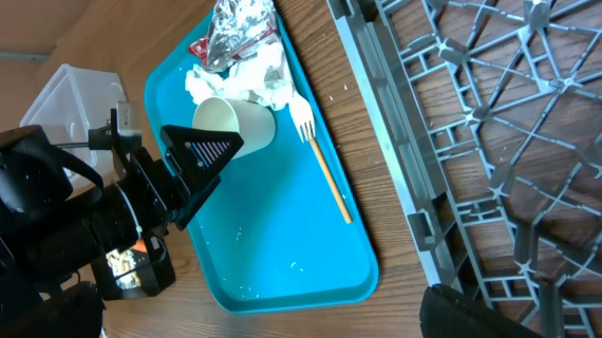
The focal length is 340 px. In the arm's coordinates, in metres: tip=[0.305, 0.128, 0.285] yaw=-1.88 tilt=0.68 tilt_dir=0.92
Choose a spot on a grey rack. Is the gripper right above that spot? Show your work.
Grey rack: pixel (419, 182)
Spot straight below the gripper: (450, 161)
Gap right in the picture ≈ -0.011 m
Gap up in the picture ≈ -0.009 m
Picture right, in the arm's axes = (cos(yaw), sin(yaw)) = (cos(-1.88), sin(-1.88)) = (-0.304, -0.953)
Picture up, in the arm's axes = (-sin(yaw), cos(yaw)) = (0.953, -0.304)
Move = gap right * picture right + gap up * picture up = -0.011 * (-0.304, -0.953) + (-0.009) * (0.953, -0.304) = (-0.005, 0.013) m
Target = tip + move = (0.305, 0.128) + (-0.005, 0.013) = (0.300, 0.141) m
Length of the move = sqrt((-0.005)^2 + 0.013^2) = 0.014 m
Lined up (within 0.02 m)? 0.014 < 0.02, so yes
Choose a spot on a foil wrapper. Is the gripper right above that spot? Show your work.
Foil wrapper: pixel (244, 27)
Spot straight below the gripper: (450, 161)
Gap right in the picture ≈ -0.229 m
Gap up in the picture ≈ 0.139 m
Picture right, in the arm's axes = (cos(yaw), sin(yaw)) = (cos(-1.88), sin(-1.88)) = (-0.304, -0.953)
Picture up, in the arm's axes = (-sin(yaw), cos(yaw)) = (0.953, -0.304)
Move = gap right * picture right + gap up * picture up = -0.229 * (-0.304, -0.953) + 0.139 * (0.953, -0.304) = (0.202, 0.176) m
Target = tip + move = (0.305, 0.128) + (0.202, 0.176) = (0.507, 0.304) m
Length of the move = sqrt(0.202^2 + 0.176^2) = 0.268 m
Lined up (within 0.02 m)? 0.268 >= 0.02, so no
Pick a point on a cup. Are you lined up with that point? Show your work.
Cup: pixel (223, 114)
Spot straight below the gripper: (450, 161)
Gap right in the picture ≈ -0.234 m
Gap up in the picture ≈ 0.039 m
Picture right, in the arm's axes = (cos(yaw), sin(yaw)) = (cos(-1.88), sin(-1.88)) = (-0.304, -0.953)
Picture up, in the arm's axes = (-sin(yaw), cos(yaw)) = (0.953, -0.304)
Move = gap right * picture right + gap up * picture up = -0.234 * (-0.304, -0.953) + 0.039 * (0.953, -0.304) = (0.108, 0.211) m
Target = tip + move = (0.305, 0.128) + (0.108, 0.211) = (0.413, 0.339) m
Length of the move = sqrt(0.108^2 + 0.211^2) = 0.237 m
Lined up (within 0.02 m)? 0.237 >= 0.02, so no
